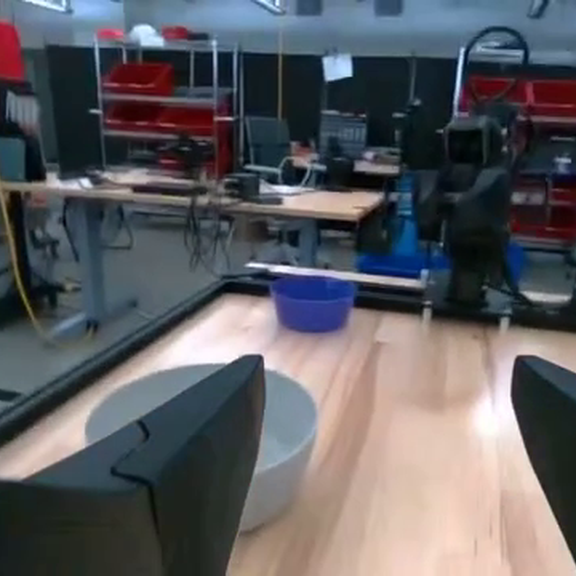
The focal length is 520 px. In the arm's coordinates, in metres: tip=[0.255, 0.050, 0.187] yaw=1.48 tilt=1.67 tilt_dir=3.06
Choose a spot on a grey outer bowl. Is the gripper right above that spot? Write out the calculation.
Grey outer bowl: at (288, 416)
Spot straight below the gripper: below the picture
Offset right in the picture ~ -0.049 m
Offset up in the picture ~ 0.283 m
Picture right, in the arm's axes = (cos(yaw), sin(yaw)) = (cos(1.48), sin(1.48)) = (0.091, 0.996)
Picture up, in the arm's axes = (-sin(yaw), cos(yaw)) = (-0.996, 0.091)
Move = offset right * picture right + offset up * picture up = -0.049 * (0.091, 0.996) + 0.283 * (-0.996, 0.091) = (-0.286, -0.023) m
New position = tip + move = (0.255, 0.050) + (-0.286, -0.023) = (-0.031, 0.027) m
Length of the move = sqrt((-0.286)**2 + (-0.023)**2) = 0.287 m
Lined up (within 0.02 m)? 0.287 >= 0.02, so no
